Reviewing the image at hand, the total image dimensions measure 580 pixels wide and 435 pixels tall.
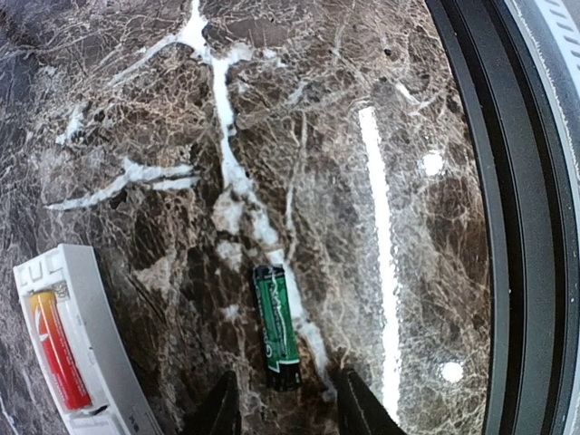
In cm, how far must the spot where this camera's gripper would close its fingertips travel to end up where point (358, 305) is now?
3.5

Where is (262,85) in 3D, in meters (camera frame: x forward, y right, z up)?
(0.112, -0.008, 0.051)

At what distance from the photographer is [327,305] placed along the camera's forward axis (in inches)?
3.99

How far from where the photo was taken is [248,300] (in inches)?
4.02

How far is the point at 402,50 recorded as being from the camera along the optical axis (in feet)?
0.370

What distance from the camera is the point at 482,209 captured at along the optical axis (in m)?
0.104

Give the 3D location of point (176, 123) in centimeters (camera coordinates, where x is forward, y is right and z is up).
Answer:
(11.1, -4.1, 3.6)

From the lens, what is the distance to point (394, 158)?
107 mm

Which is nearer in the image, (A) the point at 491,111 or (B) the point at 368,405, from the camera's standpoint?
(B) the point at 368,405

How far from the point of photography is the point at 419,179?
106 mm

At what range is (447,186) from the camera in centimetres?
10.5

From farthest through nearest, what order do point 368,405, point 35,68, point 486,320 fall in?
point 35,68
point 486,320
point 368,405

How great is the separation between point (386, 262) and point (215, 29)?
11.8 cm

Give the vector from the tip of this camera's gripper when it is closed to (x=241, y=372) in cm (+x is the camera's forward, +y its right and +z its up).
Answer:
(0.7, -1.7, 0.0)

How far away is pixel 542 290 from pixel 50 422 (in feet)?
0.759

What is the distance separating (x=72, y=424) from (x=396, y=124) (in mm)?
163

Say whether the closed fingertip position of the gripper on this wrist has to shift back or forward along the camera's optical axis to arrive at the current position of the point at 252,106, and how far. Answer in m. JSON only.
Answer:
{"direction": "forward", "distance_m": 0.018}

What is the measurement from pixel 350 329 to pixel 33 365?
0.464 ft

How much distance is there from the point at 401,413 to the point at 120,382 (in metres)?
0.102

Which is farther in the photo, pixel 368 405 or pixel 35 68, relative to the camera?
pixel 35 68

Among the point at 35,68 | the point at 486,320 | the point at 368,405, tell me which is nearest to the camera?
the point at 368,405

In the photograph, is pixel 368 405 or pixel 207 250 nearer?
pixel 368 405

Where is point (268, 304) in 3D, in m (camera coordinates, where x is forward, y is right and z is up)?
(0.095, -0.004, -0.027)

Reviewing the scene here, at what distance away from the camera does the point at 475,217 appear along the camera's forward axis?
10.3 cm

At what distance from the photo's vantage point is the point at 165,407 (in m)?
0.098

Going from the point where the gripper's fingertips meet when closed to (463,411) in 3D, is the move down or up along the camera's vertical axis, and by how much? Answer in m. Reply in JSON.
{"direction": "down", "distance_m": 0.024}

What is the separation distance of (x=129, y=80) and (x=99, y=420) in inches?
5.27
